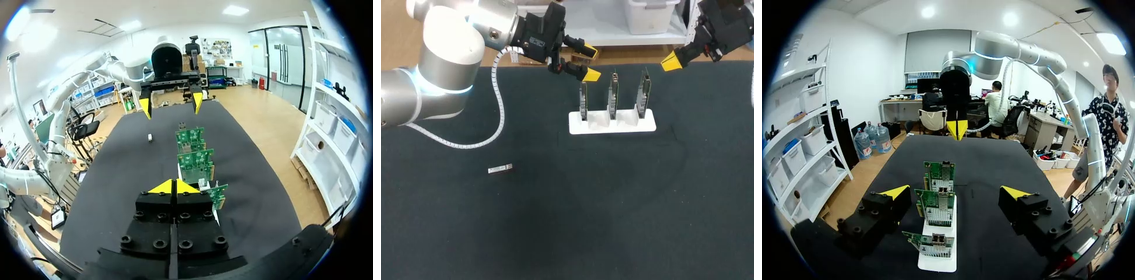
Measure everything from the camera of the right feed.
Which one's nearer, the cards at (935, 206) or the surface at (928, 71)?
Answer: cards at (935, 206)
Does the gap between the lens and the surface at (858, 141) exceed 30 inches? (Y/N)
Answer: Y
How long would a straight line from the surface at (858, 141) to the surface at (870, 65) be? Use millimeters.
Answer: 1587
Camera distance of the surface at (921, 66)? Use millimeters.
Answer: 2701
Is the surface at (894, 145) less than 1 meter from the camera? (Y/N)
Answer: N
